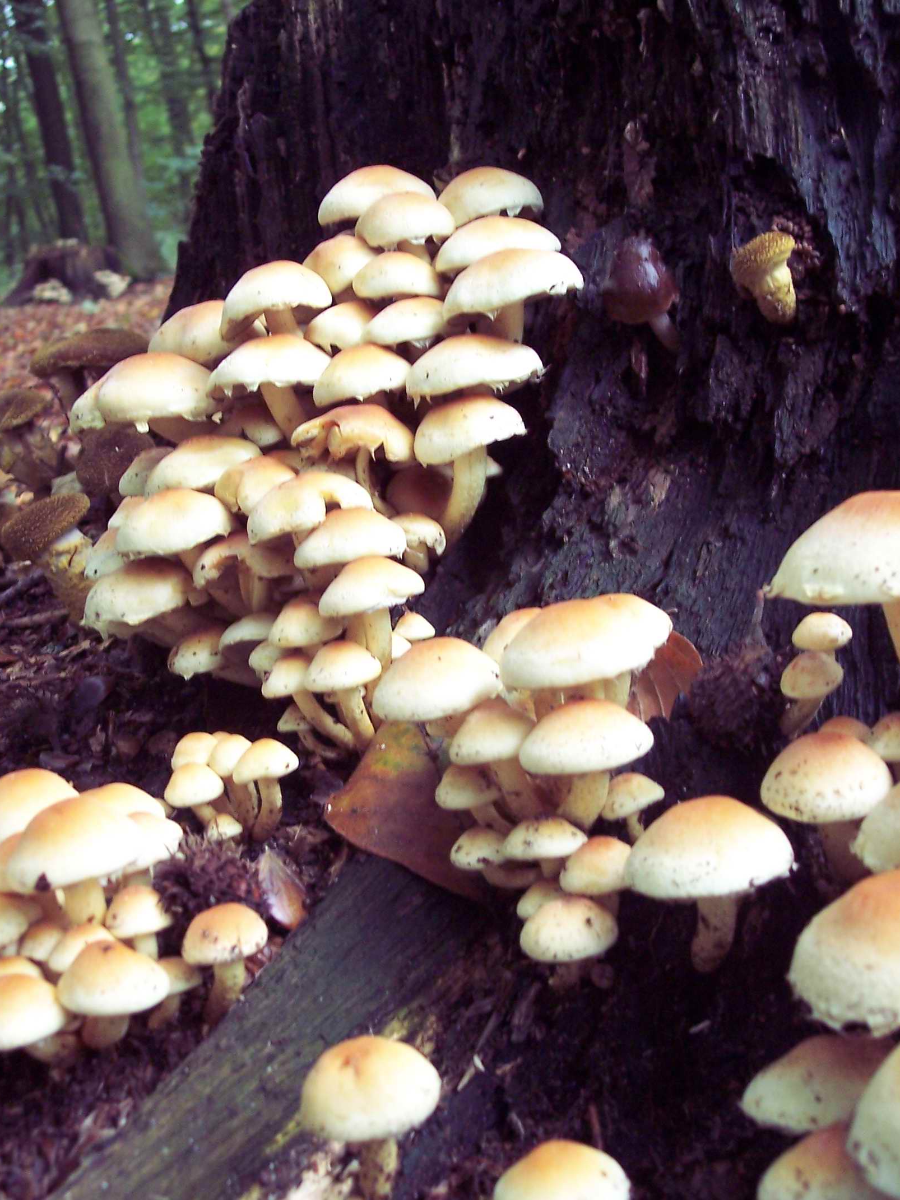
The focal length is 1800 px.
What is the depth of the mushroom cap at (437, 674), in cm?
51.0
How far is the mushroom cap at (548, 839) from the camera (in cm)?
46.0
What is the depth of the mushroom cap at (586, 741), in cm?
48.0
